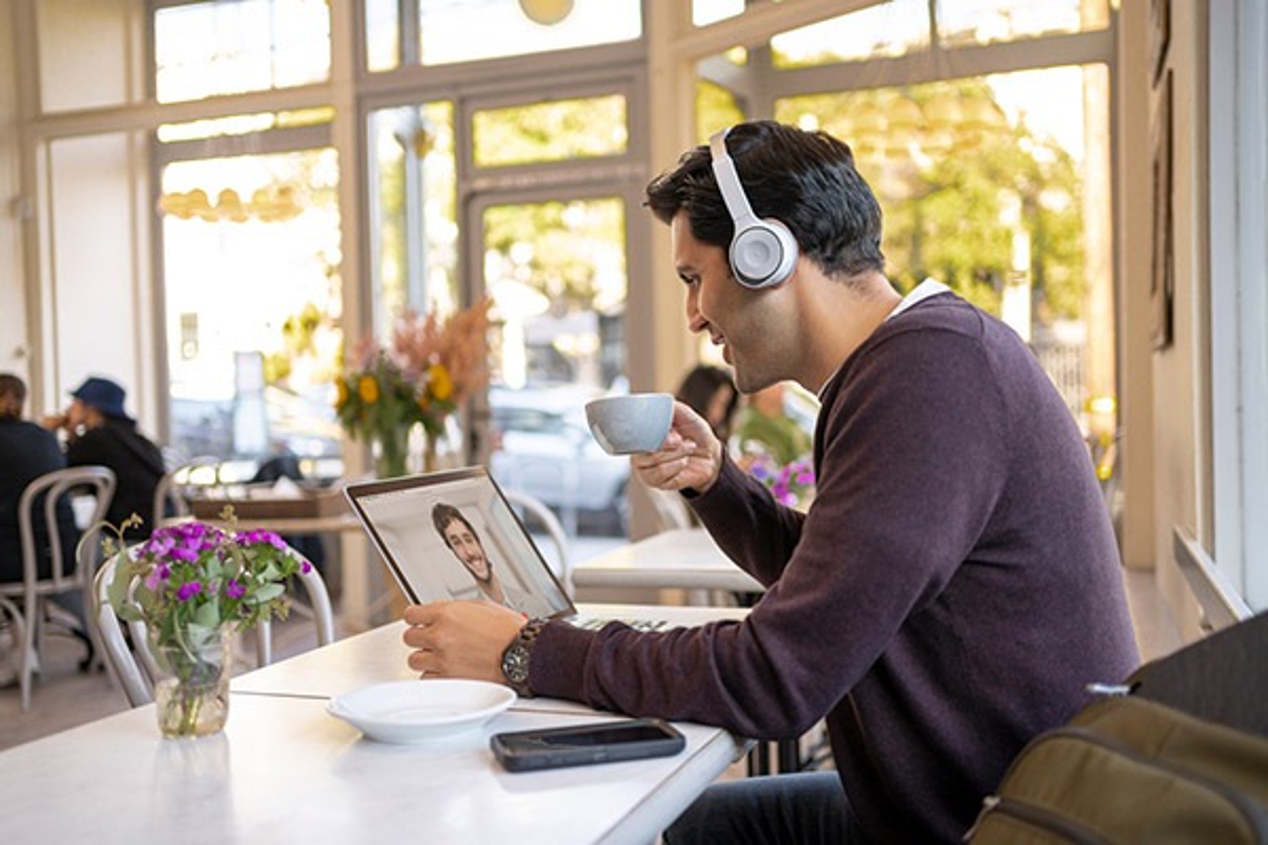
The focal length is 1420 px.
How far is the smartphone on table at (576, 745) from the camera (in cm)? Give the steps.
Endpoints: (492, 754), (684, 735)
Real size ≈ 17.6 cm
Apparent size = √((684 - 492)² + (754 - 735)²) = 193 px
Distance = focal length × real size / apparent size = 1420 × 17.6 / 193 = 129.5 cm
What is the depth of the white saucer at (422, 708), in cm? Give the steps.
Endpoints: (332, 715), (517, 697)
Real size ≈ 18.8 cm
Apparent size = √((517 - 332)² + (715 - 697)²) = 186 px
Distance = focal length × real size / apparent size = 1420 × 18.8 / 186 = 143.5 cm
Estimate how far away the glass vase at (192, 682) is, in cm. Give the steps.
Endpoints: (191, 626), (191, 737)
Real size ≈ 11.1 cm
Apparent size = 737 - 626 = 111 px
Distance = focal length × real size / apparent size = 1420 × 11.1 / 111 = 142.0 cm
